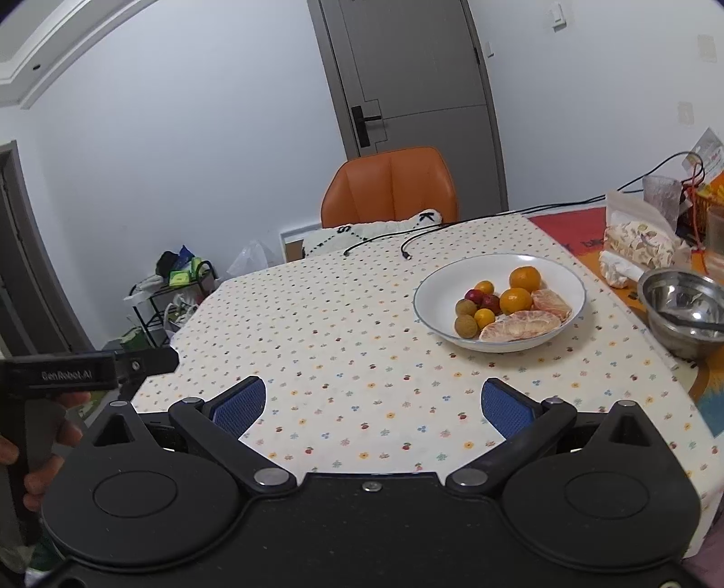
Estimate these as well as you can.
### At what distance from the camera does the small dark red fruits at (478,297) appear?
~39.8 cm

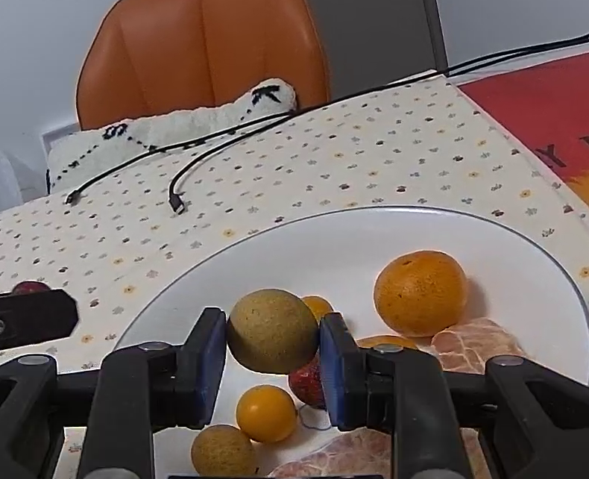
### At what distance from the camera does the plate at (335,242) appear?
~29.8 cm

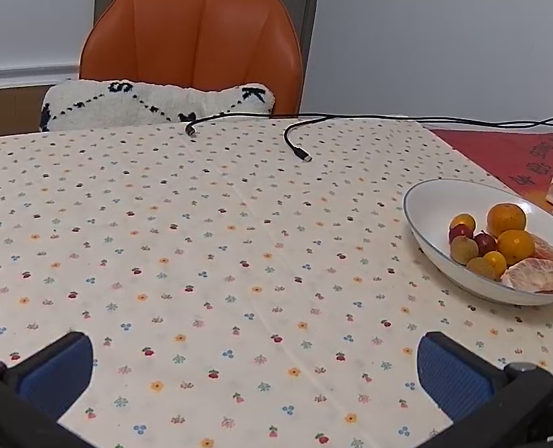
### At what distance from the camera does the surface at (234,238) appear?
~43.8 cm

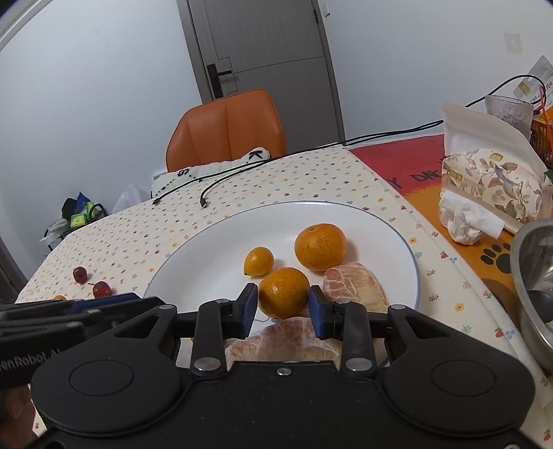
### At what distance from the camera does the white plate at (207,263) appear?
~23.6 cm

